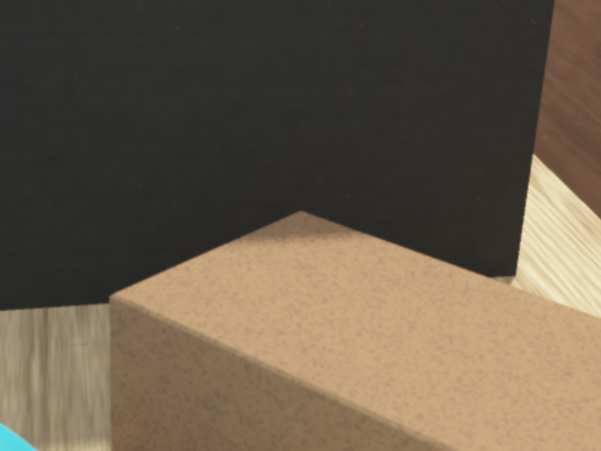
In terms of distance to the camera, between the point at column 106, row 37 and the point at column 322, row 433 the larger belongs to the point at column 106, row 37.
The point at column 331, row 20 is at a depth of 36 cm.
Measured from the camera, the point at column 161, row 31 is 34 cm away.
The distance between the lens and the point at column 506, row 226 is 40 cm.
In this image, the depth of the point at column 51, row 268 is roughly 37 cm.
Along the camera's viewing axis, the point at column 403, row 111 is 37 cm out.
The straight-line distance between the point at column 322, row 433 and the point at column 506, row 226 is 17 cm.
